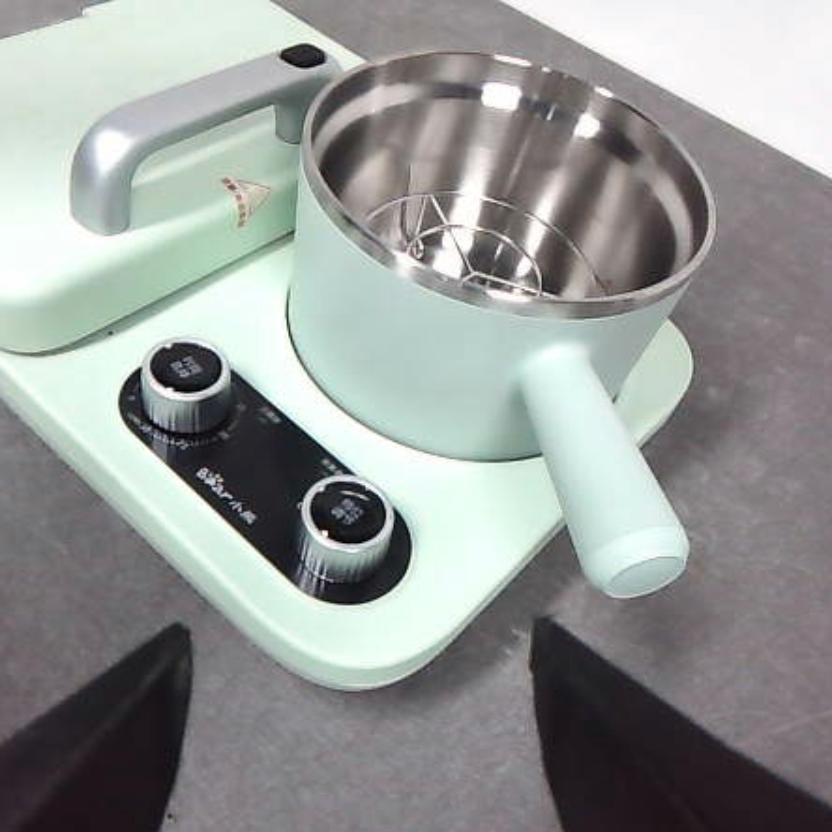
> How far would my fingertips travel in a straight line to get to the grill plate @ (27, 186)?
The straight-line distance between the gripper tips and the grill plate @ (27, 186) is 29.7 cm.
